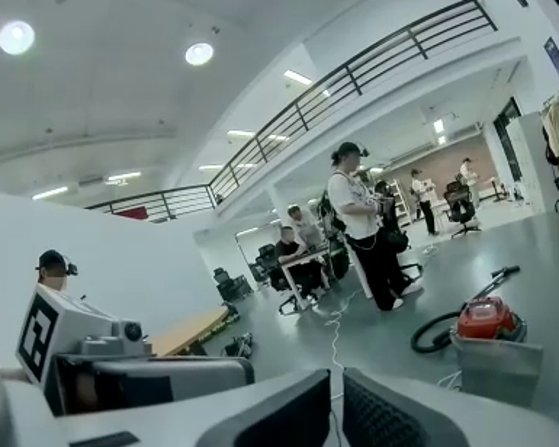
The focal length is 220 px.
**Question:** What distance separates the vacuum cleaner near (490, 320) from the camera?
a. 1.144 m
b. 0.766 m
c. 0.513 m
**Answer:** c

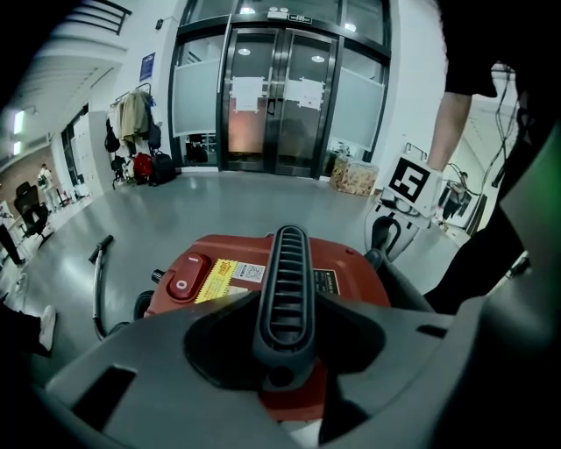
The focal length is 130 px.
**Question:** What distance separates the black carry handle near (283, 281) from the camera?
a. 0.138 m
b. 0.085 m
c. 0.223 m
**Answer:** b

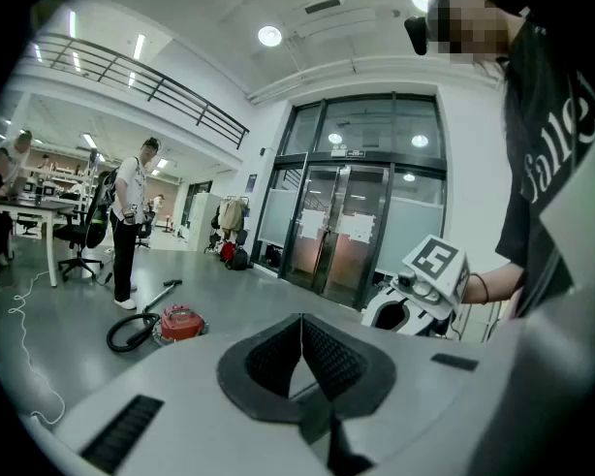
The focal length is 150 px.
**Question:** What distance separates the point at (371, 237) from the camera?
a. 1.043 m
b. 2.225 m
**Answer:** b

